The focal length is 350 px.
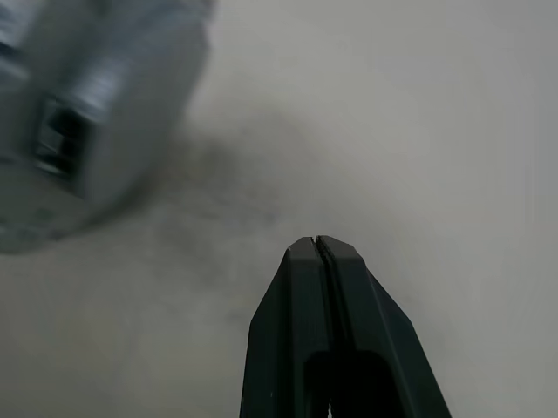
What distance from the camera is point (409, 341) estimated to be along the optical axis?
0.201ft

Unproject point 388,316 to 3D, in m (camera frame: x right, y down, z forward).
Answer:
(0.021, 0.020, 0.064)

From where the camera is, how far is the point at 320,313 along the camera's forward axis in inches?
2.47

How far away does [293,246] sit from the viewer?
0.085 m

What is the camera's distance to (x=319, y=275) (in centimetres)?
7.1

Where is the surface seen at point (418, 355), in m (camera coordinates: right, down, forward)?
(0.025, 0.026, 0.060)

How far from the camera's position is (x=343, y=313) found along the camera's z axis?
0.063m

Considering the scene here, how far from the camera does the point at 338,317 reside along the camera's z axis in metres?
0.064

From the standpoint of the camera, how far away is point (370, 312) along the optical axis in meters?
0.062

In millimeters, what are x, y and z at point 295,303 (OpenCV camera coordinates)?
(3, 18, 64)

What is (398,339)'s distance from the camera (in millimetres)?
61

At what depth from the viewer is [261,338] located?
6.2 cm
